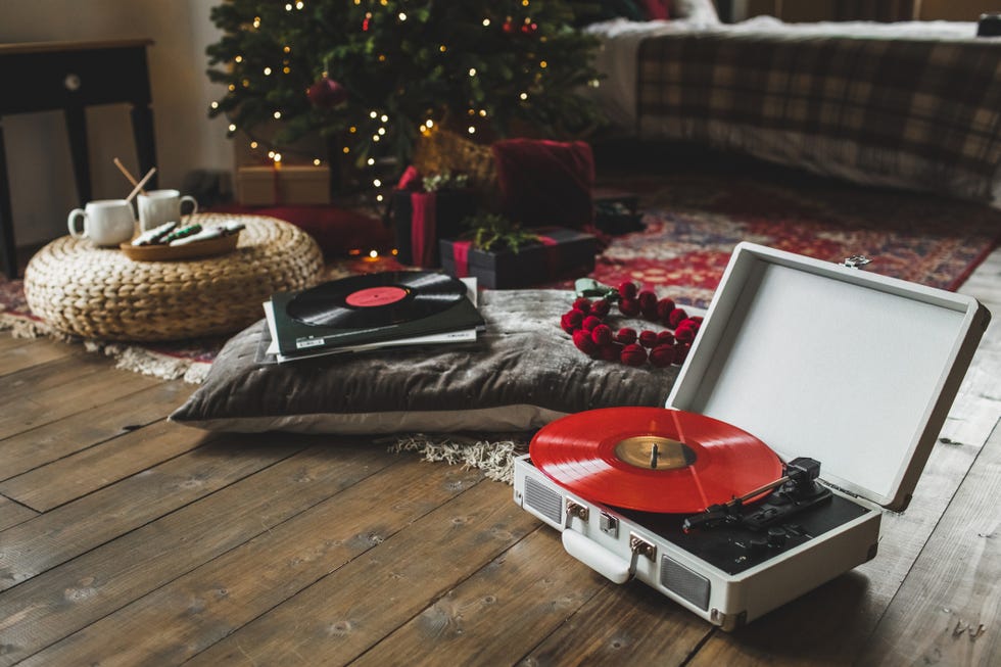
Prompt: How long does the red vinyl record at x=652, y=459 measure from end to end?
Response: 0.30m.

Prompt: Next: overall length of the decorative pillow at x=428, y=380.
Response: 0.72m.

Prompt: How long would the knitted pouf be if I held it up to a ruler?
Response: 0.50m.

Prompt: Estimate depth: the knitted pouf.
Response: 2.51m.

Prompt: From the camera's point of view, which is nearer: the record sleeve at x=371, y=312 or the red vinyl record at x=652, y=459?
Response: The red vinyl record.

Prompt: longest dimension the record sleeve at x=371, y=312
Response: 0.30m.

